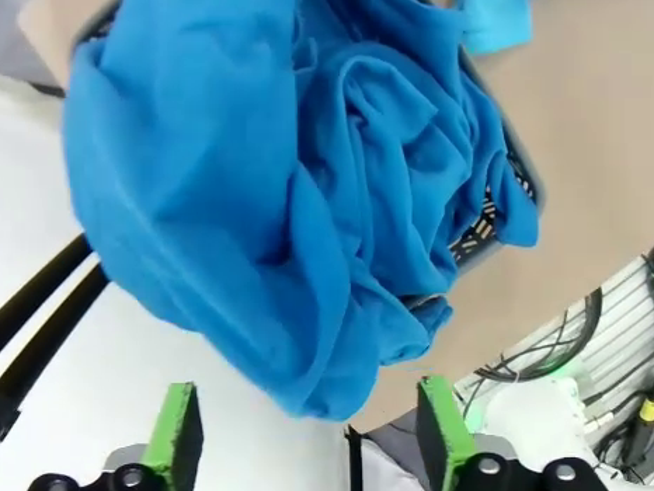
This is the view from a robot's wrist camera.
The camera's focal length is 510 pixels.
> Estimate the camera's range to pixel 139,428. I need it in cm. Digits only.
60.2
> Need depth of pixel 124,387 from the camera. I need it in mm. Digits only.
641
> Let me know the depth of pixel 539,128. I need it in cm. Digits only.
46.0
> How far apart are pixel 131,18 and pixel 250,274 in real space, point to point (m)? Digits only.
0.135
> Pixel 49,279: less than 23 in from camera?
yes
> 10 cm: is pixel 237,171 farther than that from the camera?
yes
